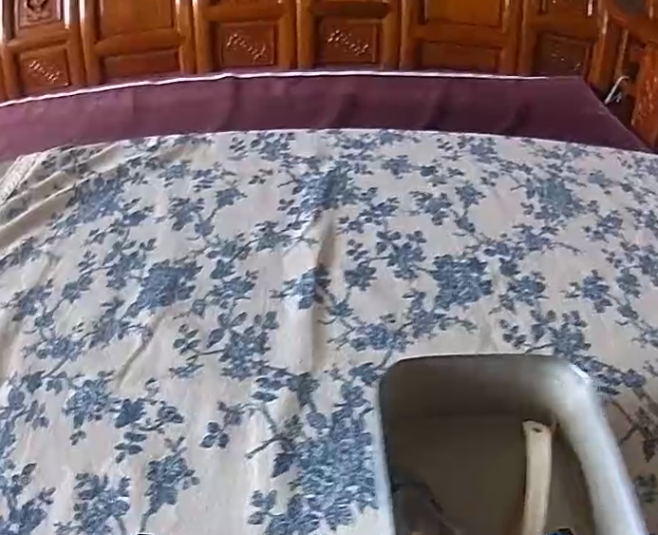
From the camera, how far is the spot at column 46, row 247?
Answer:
498 millimeters.
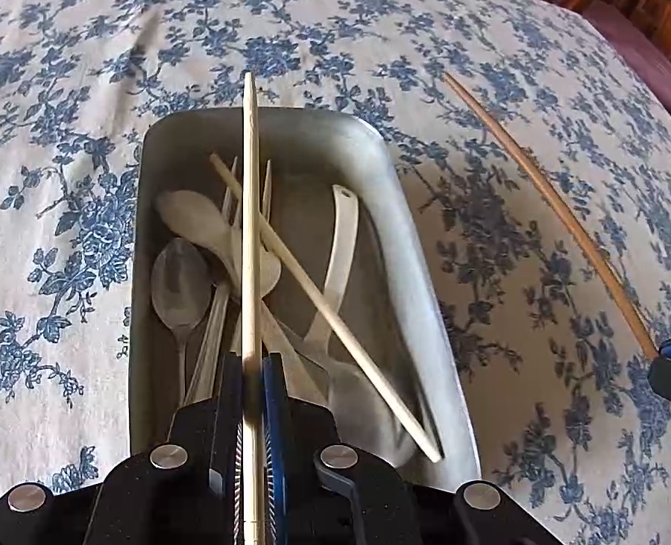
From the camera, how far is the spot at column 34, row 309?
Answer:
194 millimeters.
